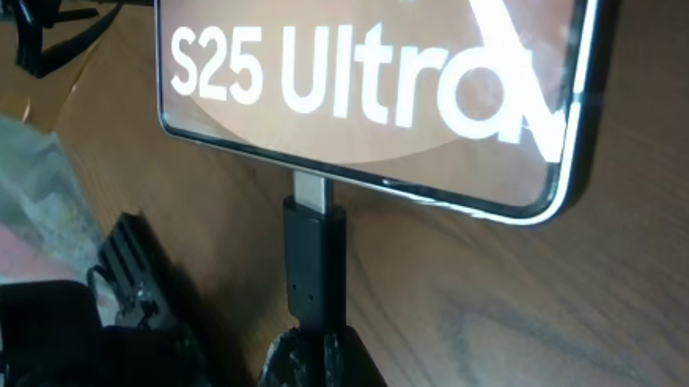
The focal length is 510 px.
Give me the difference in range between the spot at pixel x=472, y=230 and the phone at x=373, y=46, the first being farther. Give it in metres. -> approximately 0.252m
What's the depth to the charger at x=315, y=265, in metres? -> approximately 0.090m
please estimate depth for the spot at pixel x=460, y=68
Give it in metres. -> approximately 0.066m
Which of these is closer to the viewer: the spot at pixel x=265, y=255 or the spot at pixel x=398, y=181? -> the spot at pixel x=398, y=181
